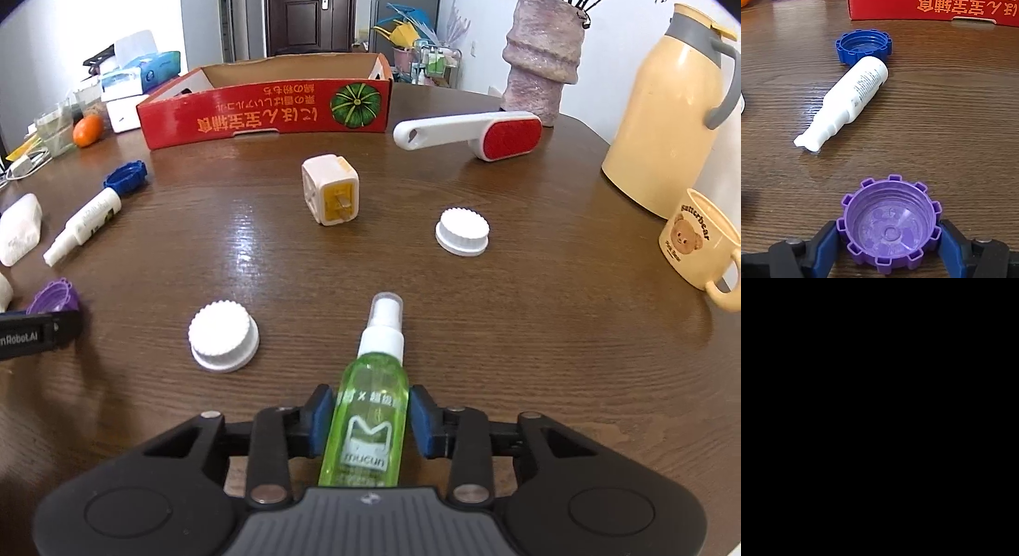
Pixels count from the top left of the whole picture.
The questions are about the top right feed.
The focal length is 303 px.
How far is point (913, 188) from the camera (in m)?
0.159
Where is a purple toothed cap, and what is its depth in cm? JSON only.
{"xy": [892, 232], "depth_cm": 15.5}
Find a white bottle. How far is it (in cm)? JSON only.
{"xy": [847, 103], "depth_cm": 21.4}
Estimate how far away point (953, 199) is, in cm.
18.7
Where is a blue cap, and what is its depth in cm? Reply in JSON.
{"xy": [865, 47], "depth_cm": 29.2}
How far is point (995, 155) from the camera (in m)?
0.211
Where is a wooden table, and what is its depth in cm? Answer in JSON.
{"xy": [973, 128], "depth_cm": 23.0}
